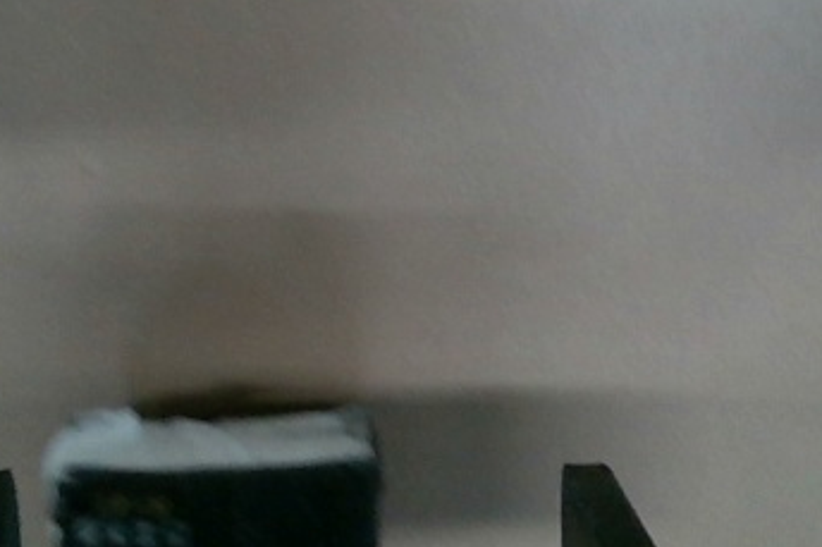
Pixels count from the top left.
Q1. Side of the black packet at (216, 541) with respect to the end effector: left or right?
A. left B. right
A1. A.

